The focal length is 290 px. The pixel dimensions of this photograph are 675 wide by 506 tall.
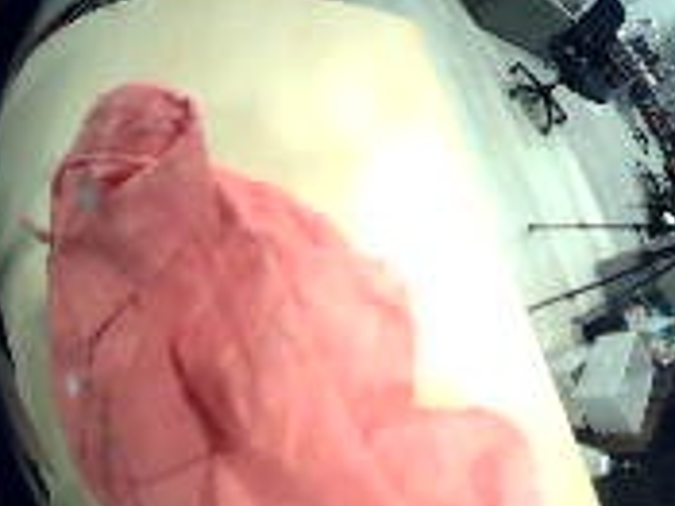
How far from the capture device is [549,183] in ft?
5.114

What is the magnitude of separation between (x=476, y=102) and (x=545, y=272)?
1.172m

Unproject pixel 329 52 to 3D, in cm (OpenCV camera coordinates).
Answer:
(-3.1, -22.8, 31.8)

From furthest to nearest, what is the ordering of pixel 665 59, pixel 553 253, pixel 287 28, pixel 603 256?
pixel 665 59
pixel 603 256
pixel 553 253
pixel 287 28

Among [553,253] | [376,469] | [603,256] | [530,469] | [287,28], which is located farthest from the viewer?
[603,256]

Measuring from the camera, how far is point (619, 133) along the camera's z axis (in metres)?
2.598

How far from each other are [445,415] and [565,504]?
0.732ft

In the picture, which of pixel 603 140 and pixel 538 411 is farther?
pixel 603 140

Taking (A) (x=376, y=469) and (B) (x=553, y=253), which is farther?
(B) (x=553, y=253)

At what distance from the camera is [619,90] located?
3089 mm

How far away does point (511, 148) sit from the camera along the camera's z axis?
1.537 meters

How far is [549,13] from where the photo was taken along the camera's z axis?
1.596m

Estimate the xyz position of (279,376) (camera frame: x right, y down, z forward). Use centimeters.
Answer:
(-4.5, 8.1, 20.5)

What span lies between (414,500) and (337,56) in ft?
1.433

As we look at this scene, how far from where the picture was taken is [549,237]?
138.6cm

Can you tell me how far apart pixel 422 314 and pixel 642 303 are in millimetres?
1752

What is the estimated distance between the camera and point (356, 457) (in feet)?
0.623

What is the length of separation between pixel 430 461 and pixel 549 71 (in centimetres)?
355.2

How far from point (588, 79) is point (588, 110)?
1686mm

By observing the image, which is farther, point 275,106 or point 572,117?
point 572,117

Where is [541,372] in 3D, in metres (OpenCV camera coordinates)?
(0.214, 0.143, 0.256)

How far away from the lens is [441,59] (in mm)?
1600

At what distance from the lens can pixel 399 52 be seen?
1.165 ft
